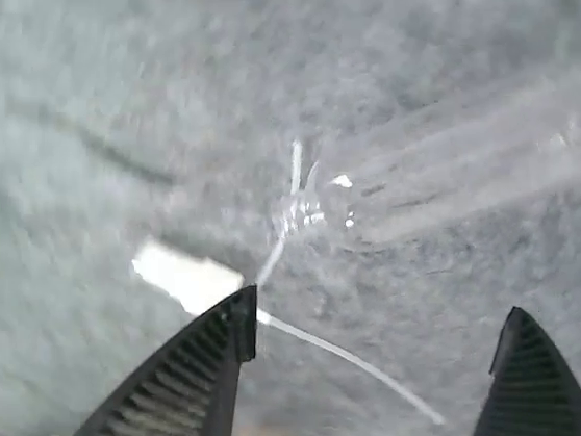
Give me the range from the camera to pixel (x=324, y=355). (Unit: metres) Around 0.217 m.
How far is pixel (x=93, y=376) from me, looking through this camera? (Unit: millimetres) Roughly 225 mm from the viewpoint.
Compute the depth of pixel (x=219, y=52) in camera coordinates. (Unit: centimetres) About 18.0 cm.
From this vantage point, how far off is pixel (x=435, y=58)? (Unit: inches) It's roughly 6.9 in from the lens.
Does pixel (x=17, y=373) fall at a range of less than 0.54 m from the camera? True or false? True.
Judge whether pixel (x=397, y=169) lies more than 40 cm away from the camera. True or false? False.
